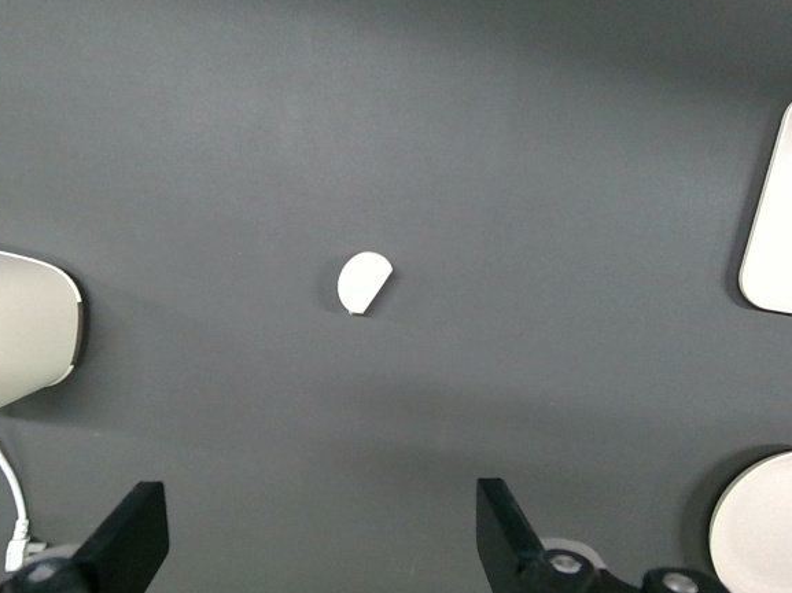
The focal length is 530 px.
Query: need to line the fingers up with the bun, which way, left or right?
A) right
B) left
Result: A) right
Query: My camera shows the bun; should I move up or down in this frame to point straight at it?
A) up
B) down
Result: A) up
